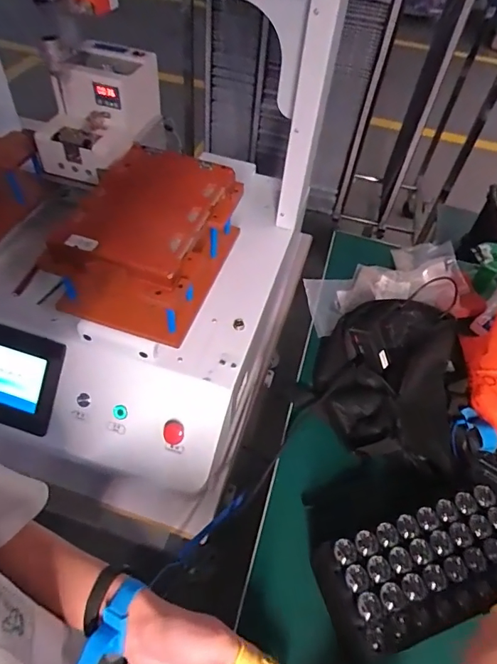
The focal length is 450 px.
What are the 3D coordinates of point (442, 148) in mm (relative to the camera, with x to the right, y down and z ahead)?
(779, -737, 1806)

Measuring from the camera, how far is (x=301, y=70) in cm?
65.8

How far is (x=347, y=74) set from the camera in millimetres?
1303

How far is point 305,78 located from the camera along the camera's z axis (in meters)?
0.670

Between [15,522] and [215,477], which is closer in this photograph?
[15,522]

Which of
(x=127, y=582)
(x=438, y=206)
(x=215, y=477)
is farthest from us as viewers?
(x=438, y=206)

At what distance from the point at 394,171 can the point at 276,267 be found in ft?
3.208

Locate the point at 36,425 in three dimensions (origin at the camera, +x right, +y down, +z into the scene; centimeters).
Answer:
(-31.3, 13.8, 66.6)

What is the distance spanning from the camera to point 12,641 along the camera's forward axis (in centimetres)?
29.4

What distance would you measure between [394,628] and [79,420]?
0.473 metres

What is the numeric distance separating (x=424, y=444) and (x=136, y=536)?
1.556ft

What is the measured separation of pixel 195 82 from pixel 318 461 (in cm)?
204.0

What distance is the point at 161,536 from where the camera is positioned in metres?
0.726

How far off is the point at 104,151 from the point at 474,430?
654mm

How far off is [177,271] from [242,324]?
190 mm

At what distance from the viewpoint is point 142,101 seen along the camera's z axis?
0.681 m

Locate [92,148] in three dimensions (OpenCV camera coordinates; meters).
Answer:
(-0.238, -0.281, 0.684)

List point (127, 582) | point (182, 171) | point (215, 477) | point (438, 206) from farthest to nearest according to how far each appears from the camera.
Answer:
1. point (438, 206)
2. point (215, 477)
3. point (182, 171)
4. point (127, 582)

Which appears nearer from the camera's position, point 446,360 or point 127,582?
point 127,582

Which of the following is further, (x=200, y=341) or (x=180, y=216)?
(x=200, y=341)

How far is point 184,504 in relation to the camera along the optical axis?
0.710 meters

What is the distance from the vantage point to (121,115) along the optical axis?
2.284 feet

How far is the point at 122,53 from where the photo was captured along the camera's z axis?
705 millimetres
